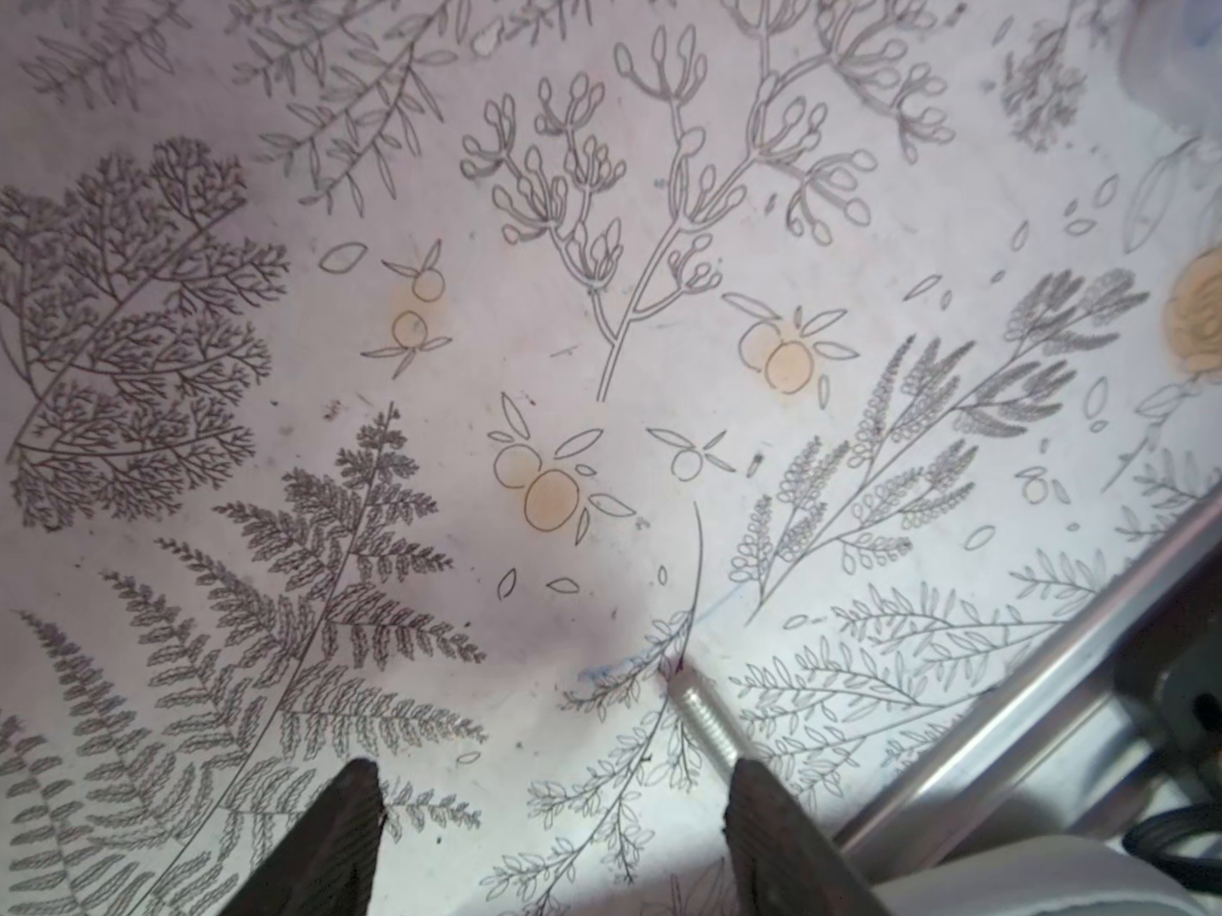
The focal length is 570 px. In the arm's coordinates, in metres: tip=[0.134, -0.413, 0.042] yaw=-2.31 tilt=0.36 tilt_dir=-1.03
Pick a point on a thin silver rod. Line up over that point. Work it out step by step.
Thin silver rod: at (699, 712)
Going straight down, the gripper lands at: (535, 686)
Error right in the picture: about 0.039 m
Error up in the picture: about -0.008 m
Picture right, in the arm's axes = (cos(yaw), sin(yaw)) = (cos(-2.31), sin(-2.31)) = (-0.674, -0.739)
Picture up, in the arm's axes = (-sin(yaw), cos(yaw)) = (0.739, -0.674)
Move = error right * picture right + error up * picture up = 0.039 * (-0.674, -0.739) + (-0.008) * (0.739, -0.674) = (-0.032, -0.023) m
New position = tip + move = (0.134, -0.413) + (-0.032, -0.023) = (0.102, -0.436) m
Length of the move = sqrt((-0.032)^2 + (-0.023)^2) = 0.039 m
Lined up before the move (within 0.02 m)? 0.039 >= 0.02, so no
